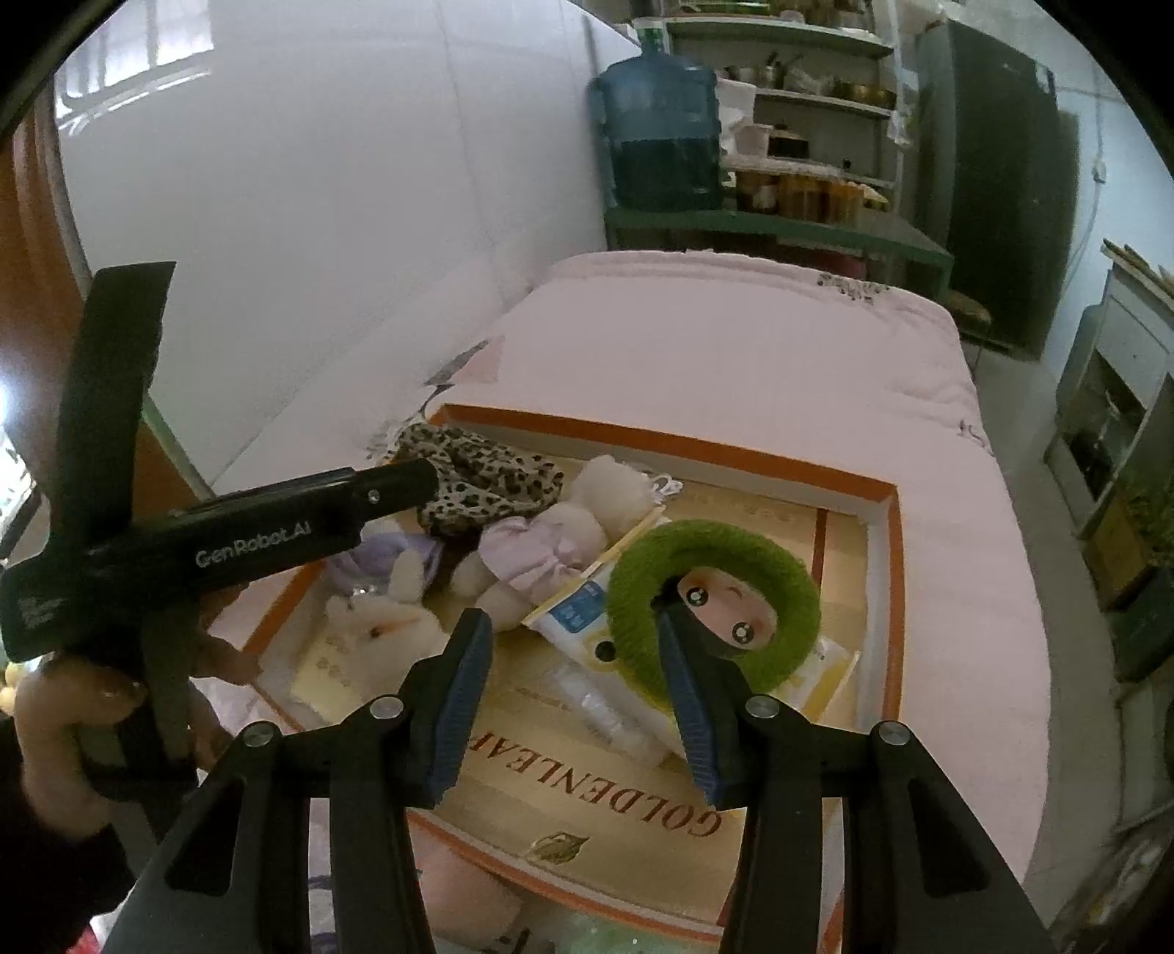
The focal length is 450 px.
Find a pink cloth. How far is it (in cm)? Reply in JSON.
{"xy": [536, 558], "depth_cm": 20.0}
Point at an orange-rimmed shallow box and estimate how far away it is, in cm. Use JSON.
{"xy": [601, 833], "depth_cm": 14.6}
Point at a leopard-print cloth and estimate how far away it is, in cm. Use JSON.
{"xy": [491, 481], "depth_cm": 25.2}
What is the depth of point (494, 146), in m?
0.461
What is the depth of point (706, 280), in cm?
47.4
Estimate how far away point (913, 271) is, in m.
1.445
